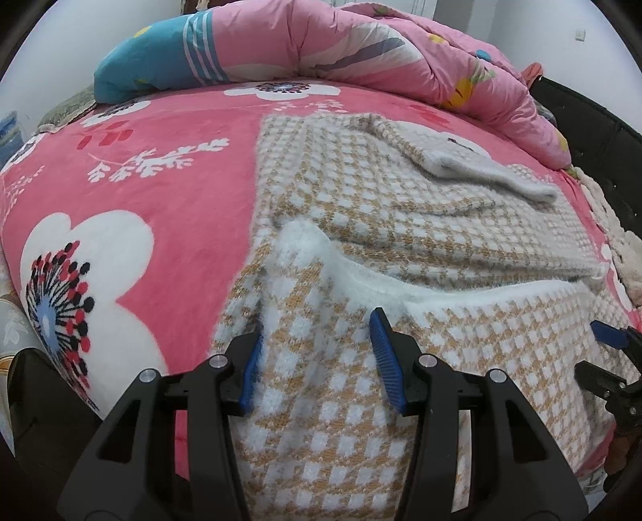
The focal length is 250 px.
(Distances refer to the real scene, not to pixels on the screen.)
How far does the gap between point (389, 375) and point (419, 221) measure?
0.329 feet

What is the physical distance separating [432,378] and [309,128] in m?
0.18

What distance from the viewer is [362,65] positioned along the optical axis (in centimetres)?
48.5

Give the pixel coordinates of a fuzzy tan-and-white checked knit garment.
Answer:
(401, 248)

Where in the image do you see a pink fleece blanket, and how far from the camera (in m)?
[140,160], 0.203 m

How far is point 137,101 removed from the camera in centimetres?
40.6

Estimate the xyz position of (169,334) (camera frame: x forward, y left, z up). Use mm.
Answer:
(106, 80, -42)

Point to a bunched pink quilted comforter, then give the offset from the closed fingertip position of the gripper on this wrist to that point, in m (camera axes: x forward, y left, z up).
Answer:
[361, 44], offset (0.304, -0.095, 0.551)

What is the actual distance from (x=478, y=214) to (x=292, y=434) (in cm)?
18.7

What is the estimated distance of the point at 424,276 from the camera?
0.14 m

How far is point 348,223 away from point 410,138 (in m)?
0.14

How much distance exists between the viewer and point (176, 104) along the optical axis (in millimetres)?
365

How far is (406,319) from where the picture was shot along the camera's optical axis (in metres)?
0.11

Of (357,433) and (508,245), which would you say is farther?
(508,245)

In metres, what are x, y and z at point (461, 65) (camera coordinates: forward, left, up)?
(0.432, -0.370, 0.507)

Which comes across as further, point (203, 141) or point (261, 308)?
point (203, 141)

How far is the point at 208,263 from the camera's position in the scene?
0.14m

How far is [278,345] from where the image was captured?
0.09 m

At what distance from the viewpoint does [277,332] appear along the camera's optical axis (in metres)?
0.09

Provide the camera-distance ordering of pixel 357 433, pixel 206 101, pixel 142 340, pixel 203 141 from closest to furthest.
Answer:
1. pixel 357 433
2. pixel 142 340
3. pixel 203 141
4. pixel 206 101
